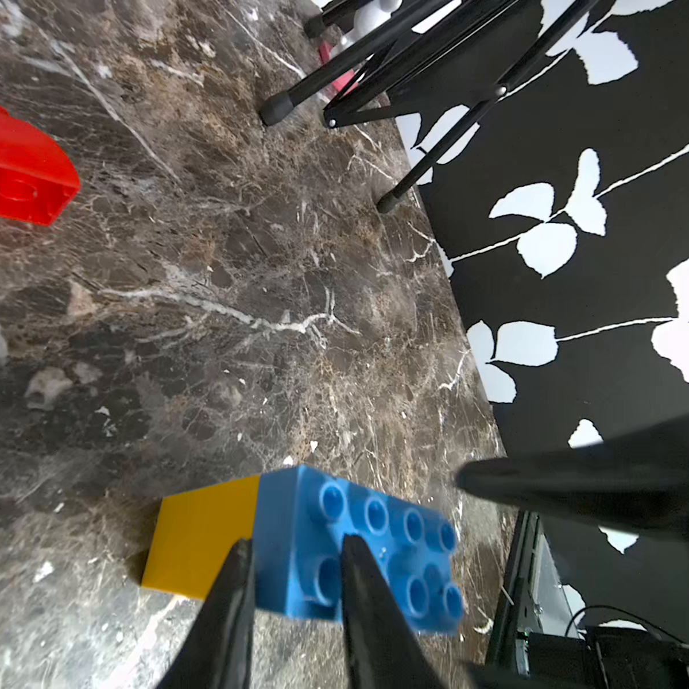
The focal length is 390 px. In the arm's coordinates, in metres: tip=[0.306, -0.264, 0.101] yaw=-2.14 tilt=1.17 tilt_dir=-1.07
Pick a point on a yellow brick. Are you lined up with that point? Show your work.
Yellow brick: pixel (196, 540)
Going straight down, the gripper lands at: (291, 553)
Error right in the image ≈ 0.006 m, after correcting for the viewing angle (in raw pixels, the point is left of the landing spot)
Error up in the image ≈ 0.004 m
Image right, in the arm's axes = (cos(yaw), sin(yaw)) = (cos(-2.14), sin(-2.14)) = (-0.539, -0.842)
Image up, in the arm's axes = (-sin(yaw), cos(yaw)) = (0.842, -0.539)
Move = error right × image right + error up × image up = 0.006 × (-0.539, -0.842) + 0.004 × (0.842, -0.539) = (0.000, -0.007) m
Goal = tip + move = (0.306, -0.264) + (0.000, -0.007) = (0.306, -0.271) m
Distance to move = √(0.000² + (-0.007)²) = 0.007 m
Lined up (within 0.02 m)? 0.007 < 0.02, so yes
